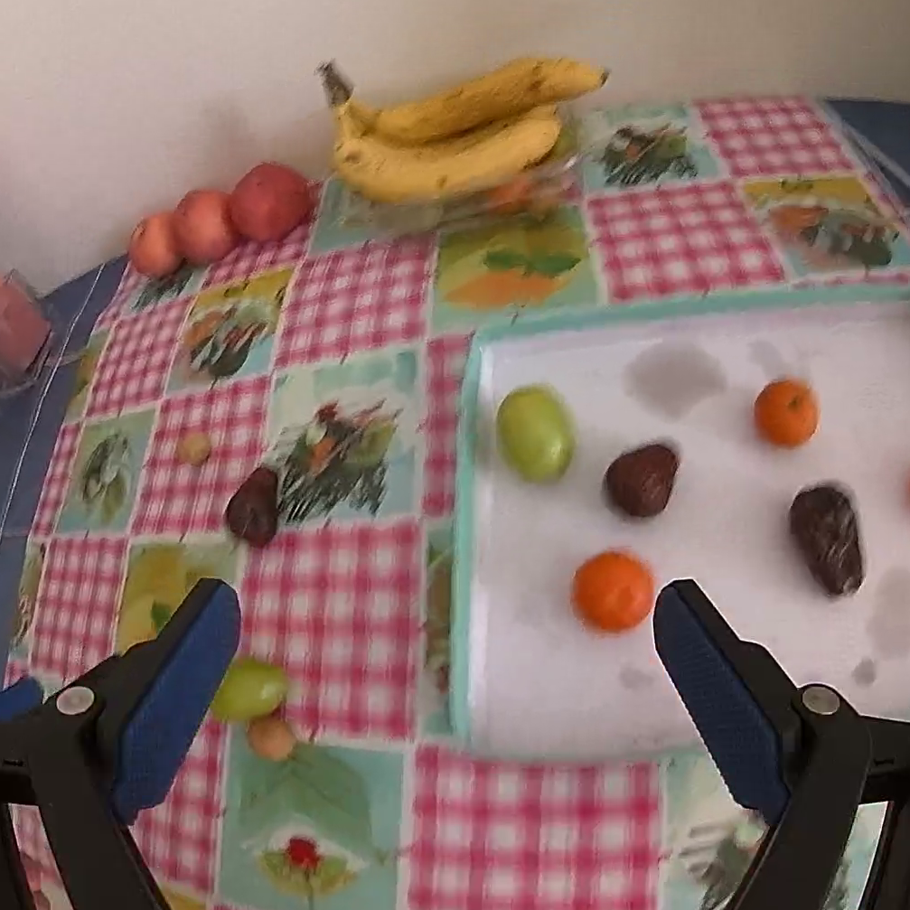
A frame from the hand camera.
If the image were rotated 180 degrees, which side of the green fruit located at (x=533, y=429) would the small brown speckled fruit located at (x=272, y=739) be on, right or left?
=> right
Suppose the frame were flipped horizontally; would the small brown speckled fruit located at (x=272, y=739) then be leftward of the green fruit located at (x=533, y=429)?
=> no
